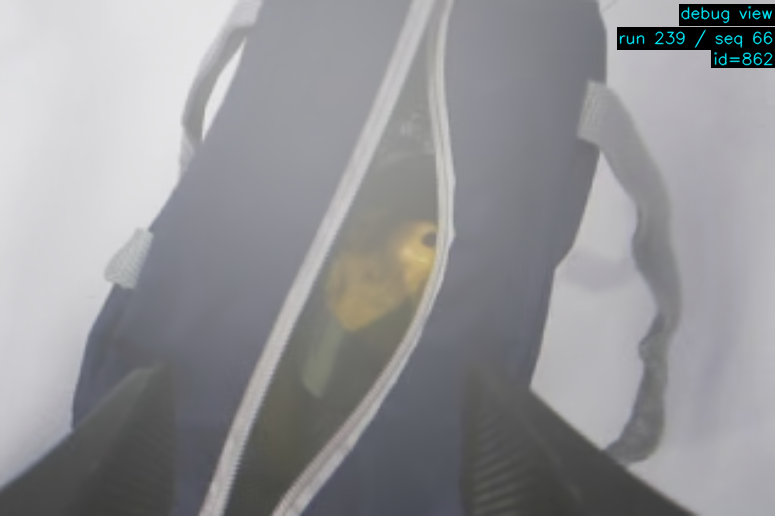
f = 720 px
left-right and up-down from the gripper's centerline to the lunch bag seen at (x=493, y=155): 61 mm right, then 8 mm up
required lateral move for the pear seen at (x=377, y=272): right
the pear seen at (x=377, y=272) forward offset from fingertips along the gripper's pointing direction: 175 mm
